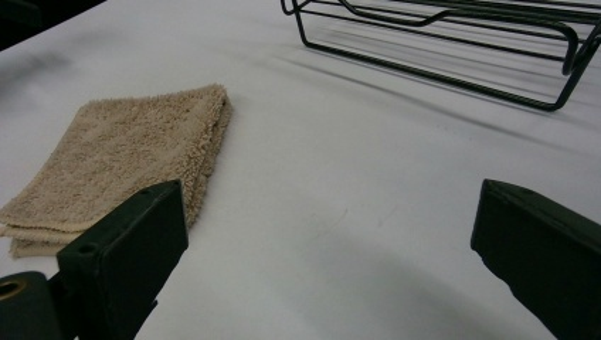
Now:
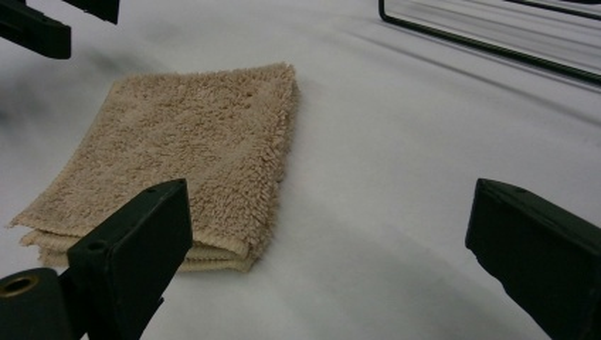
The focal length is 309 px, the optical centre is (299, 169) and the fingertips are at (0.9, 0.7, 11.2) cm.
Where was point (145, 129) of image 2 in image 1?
[102, 142]
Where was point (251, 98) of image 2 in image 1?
[189, 113]
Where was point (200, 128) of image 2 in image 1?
[146, 138]
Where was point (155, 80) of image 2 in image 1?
[113, 104]
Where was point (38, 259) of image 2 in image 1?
[9, 251]
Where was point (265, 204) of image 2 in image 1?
[189, 190]
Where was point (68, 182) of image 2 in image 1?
[37, 188]
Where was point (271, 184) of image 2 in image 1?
[196, 175]
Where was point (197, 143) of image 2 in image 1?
[143, 150]
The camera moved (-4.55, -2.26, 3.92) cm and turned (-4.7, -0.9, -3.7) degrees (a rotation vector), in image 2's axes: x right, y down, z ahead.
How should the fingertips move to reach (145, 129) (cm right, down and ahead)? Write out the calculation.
In image 1: (102, 142)
Lens distortion: small
Without the rotation = (102, 142) rotated by (4.7, 0.9, 3.7) degrees = (109, 104)
Shift in x = 109 - 145 = -36 px
Pixels from centre = 109 - 299 = -190 px
Depth = (focal length × move right - pixels from centre × move ahead) / shift = (309 × (-4.55) - (-190) × 3.92) / (-36) = (-1405.95 - (-744.8)) / (-36) = -661.15 / (-36) = 18.4 cm
Right of the camera = (x - centre x) × depth / focal length = (145 - 299) × 18.4 / 309 = -9.2 cm
Down from the camera = (y - centre y) × depth / focal length = (129 - 169) × 18.4 / 309 = -2.4 cm
From the fingertips = (right, down, depth) - fingertips = (-9.2, -2.4, 18.4) - (0.9, 0.7, 11.2) = (-10.1, -3.1, 7.2) cm
Is that point where the fingertips would close? no
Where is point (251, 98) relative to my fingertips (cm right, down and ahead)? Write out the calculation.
In image 1: (189, 113)
Lens distortion: small
Without the rotation = (189, 113) rotated by (4.7, 0.9, 3.7) degrees = (197, 80)
Shift in x = 197 - 251 = -54 px
Pixels from centre = 197 - 299 = -102 px
Depth = (focal length × move right - pixels from centre × move ahead) / shift = (309 × (-4.55) - (-102) × 3.92) / (-54) = (-1405.95 - (-399.84)) / (-54) = -1006.11 / (-54) = 18.6 cm
Right of the camera = (x - centre x) × depth / focal length = (251 - 299) × 18.6 / 309 = -2.9 cm
Down from the camera = (y - centre y) × depth / focal length = (98 - 169) × 18.6 / 309 = -4.3 cm
From the fingertips = (right, down, depth) - fingertips = (-2.9, -4.3, 18.6) - (0.9, 0.7, 11.2) = (-3.8, -5.0, 7.4) cm
Is that point where the fingertips would close? no
